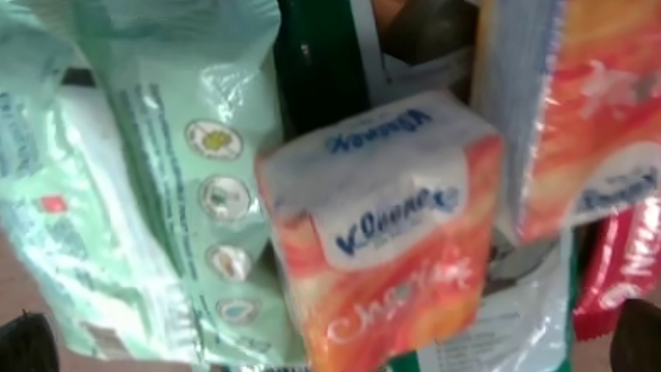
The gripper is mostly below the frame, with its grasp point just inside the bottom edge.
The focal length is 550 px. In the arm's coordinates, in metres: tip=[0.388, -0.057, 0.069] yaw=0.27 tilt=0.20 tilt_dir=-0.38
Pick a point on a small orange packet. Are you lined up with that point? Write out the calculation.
Small orange packet: at (379, 186)
Where the gripper would land: (304, 262)
Error right in the picture ~ 0.016 m
Error up in the picture ~ 0.015 m
Picture right, in the arm's axes = (cos(yaw), sin(yaw)) = (cos(0.27), sin(0.27)) = (0.964, 0.267)
Picture up, in the arm's axes = (-sin(yaw), cos(yaw)) = (-0.267, 0.964)
Move = error right * picture right + error up * picture up = 0.016 * (0.964, 0.267) + 0.015 * (-0.267, 0.964) = (0.011, 0.019) m
Target = tip + move = (0.388, -0.057) + (0.011, 0.019) = (0.399, -0.038) m
Length of the move = sqrt(0.011**2 + 0.019**2) = 0.022 m
Lined up (within 0.02 m)? 0.022 >= 0.02, so no
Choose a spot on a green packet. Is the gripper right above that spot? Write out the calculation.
Green packet: at (99, 89)
Where the gripper would land: (304, 262)
Error right in the picture ~ -0.039 m
Error up in the picture ~ 0.033 m
Picture right, in the arm's axes = (cos(yaw), sin(yaw)) = (cos(0.27), sin(0.27)) = (0.964, 0.267)
Picture up, in the arm's axes = (-sin(yaw), cos(yaw)) = (-0.267, 0.964)
Move = error right * picture right + error up * picture up = -0.039 * (0.964, 0.267) + 0.033 * (-0.267, 0.964) = (-0.046, 0.021) m
Target = tip + move = (0.388, -0.057) + (-0.046, 0.021) = (0.342, -0.036) m
Length of the move = sqrt((-0.046)**2 + 0.021**2) = 0.051 m
Lined up (within 0.02 m)? 0.051 >= 0.02, so no
